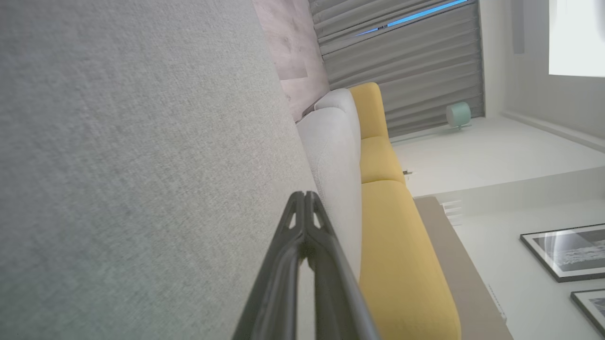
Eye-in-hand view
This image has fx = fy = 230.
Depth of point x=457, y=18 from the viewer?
2.77 m
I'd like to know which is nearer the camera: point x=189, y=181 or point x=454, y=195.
Point x=189, y=181
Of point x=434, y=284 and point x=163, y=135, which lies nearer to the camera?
Point x=163, y=135
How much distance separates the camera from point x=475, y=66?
2.94 m
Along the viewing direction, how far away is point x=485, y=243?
1.58 m
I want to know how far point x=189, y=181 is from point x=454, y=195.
2.12 m
